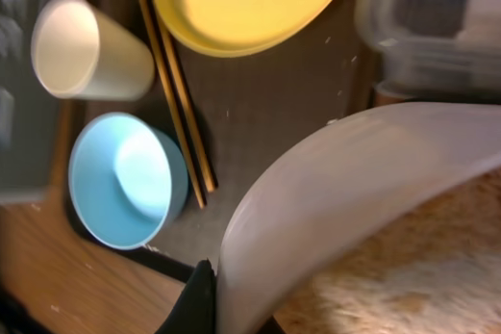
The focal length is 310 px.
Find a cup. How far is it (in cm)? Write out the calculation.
Location: (92, 62)
Edges: (31, 47), (149, 52)
Apparent span = √((149 − 31)² + (52 − 47)²) = 118 px
Actual span ≈ 9.9 cm
Depth = focal length × actual span / apparent span = 310 × 9.9 / 118 = 26.0 cm
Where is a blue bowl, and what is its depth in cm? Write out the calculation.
Location: (127, 167)
Edges: (81, 220), (166, 136)
Apparent span = √((166 − 81)² + (220 − 136)²) = 120 px
Actual span ≈ 11.8 cm
Depth = focal length × actual span / apparent span = 310 × 11.8 / 120 = 30.5 cm
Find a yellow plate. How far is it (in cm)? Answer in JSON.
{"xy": [227, 28], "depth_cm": 26.8}
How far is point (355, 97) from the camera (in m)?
0.228
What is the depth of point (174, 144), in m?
0.293
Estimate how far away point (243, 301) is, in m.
0.067
